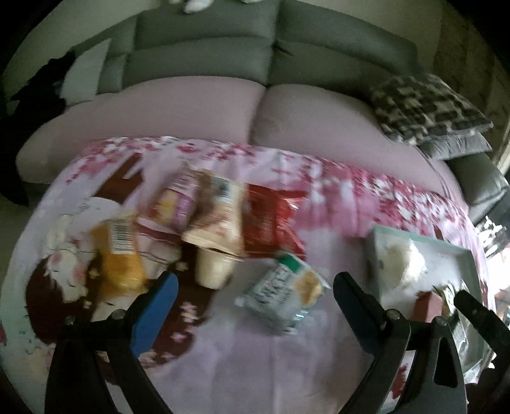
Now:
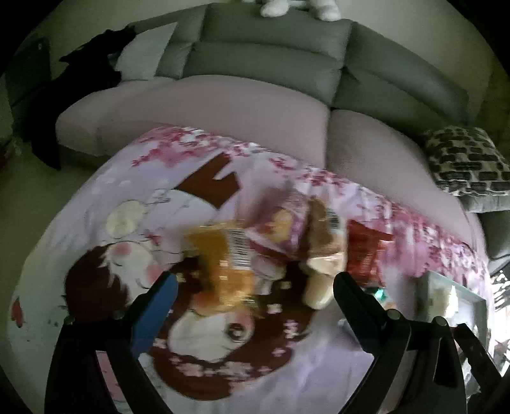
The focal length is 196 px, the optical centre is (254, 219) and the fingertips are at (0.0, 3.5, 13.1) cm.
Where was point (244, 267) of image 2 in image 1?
[125, 251]
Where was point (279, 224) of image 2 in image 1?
[164, 205]
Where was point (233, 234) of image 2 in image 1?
[116, 223]
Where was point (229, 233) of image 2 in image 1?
[113, 223]
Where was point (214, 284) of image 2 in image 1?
[106, 272]
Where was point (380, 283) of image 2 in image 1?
[297, 251]
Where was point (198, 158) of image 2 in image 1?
[114, 164]
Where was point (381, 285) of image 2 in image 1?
[296, 253]
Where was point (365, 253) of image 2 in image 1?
[261, 217]
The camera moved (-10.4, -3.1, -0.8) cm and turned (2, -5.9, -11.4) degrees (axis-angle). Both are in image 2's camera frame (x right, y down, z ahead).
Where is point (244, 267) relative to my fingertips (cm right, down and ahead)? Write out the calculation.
Same point in image 1: (125, 251)
Lens distortion: too large to triangulate
Depth by eye ~ 17.0 cm
Right of the camera ~ -0.8 cm
Down from the camera ~ 4.3 cm
From the fingertips = (right, down, depth) - fingertips = (-0.8, 4.3, 17.0) - (0.0, 3.5, 13.1) = (-0.8, 0.8, 3.9) cm
If I closed now, would that point be between the fingertips? no
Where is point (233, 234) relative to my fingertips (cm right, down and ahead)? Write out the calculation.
Same point in image 1: (116, 223)
Lens distortion: too large to triangulate
Depth by eye ~ 19.0 cm
Right of the camera = (x - centre x) * depth / focal length = (233 - 254) * 19.0 / 196 = -2.0 cm
Down from the camera = (y - centre y) * depth / focal length = (234 - 219) * 19.0 / 196 = 1.5 cm
From the fingertips = (right, down, depth) - fingertips = (-2.0, 1.5, 19.0) - (0.0, 3.5, 13.1) = (-2.0, -2.0, 5.9) cm
If I closed now, would that point be between the fingertips? no
